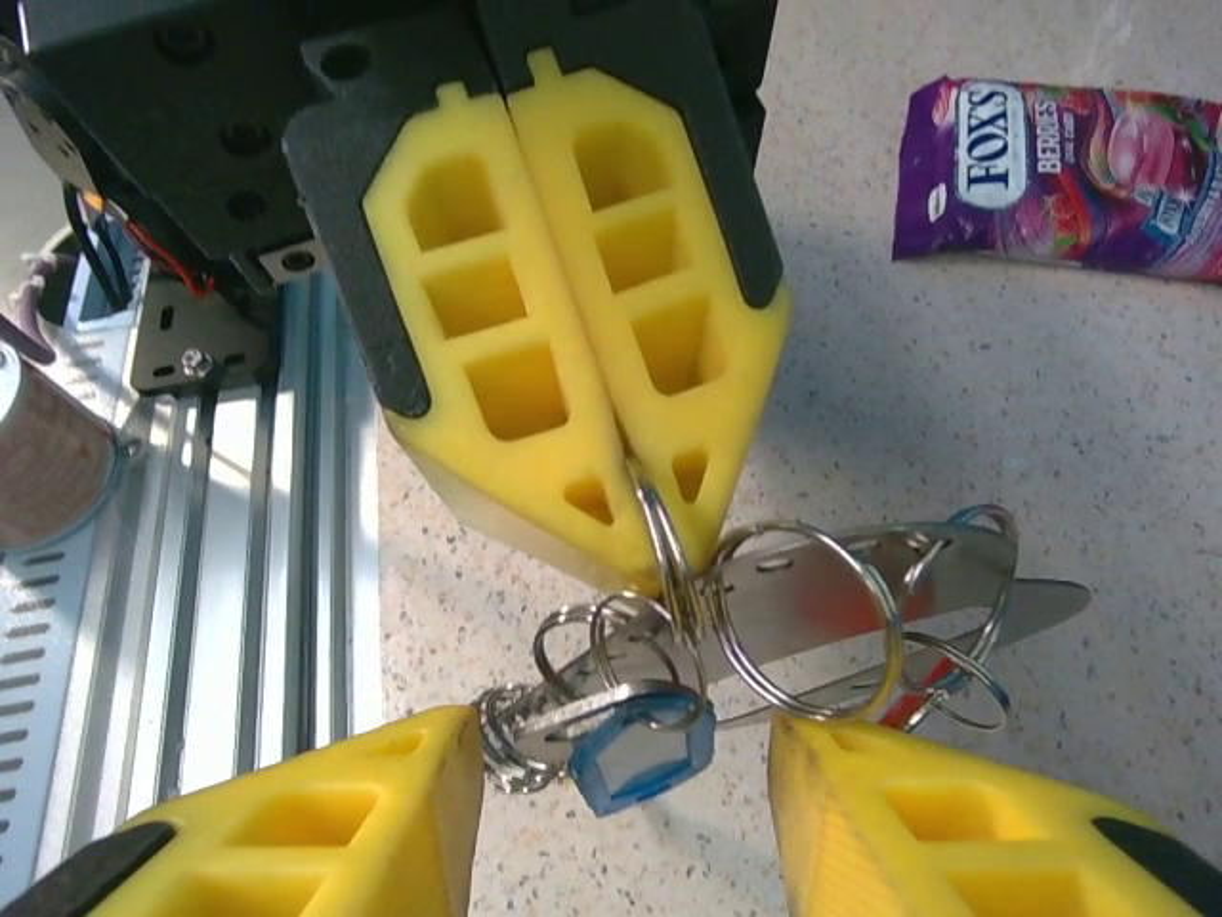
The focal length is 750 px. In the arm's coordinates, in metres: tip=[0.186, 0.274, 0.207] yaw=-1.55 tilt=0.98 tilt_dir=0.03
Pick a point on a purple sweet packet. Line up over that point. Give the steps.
Purple sweet packet: pixel (1100, 180)
Going straight down, the gripper lands at: (625, 747)
Gap right in the image ≈ 0.239 m
Gap up in the image ≈ 0.291 m
Image right, in the arm's axes = (cos(yaw), sin(yaw)) = (cos(-1.55), sin(-1.55)) = (0.021, -1.000)
Image up, in the arm's axes = (-sin(yaw), cos(yaw)) = (1.000, 0.021)
Move = gap right * image right + gap up * image up = 0.239 * (0.021, -1.000) + 0.291 * (1.000, 0.021) = (0.296, -0.233) m
New position = tip + move = (0.186, 0.274) + (0.296, -0.233) = (0.482, 0.041) m
Length of the move = sqrt(0.296^2 + (-0.233)^2) = 0.377 m
Lined up to begin with (within 0.02 m)? 0.377 >= 0.02, so no
